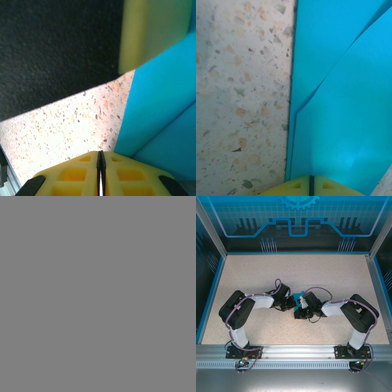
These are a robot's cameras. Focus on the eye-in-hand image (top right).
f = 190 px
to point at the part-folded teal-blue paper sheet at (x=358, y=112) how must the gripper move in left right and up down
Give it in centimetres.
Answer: Lining the jaws up with the part-folded teal-blue paper sheet at (x=358, y=112) requires a translation of 2.4cm right and 3.0cm up.
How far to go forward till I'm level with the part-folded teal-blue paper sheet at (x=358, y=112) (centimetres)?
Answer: The approach depth from the fingertips to the part-folded teal-blue paper sheet at (x=358, y=112) is about 2.1cm.
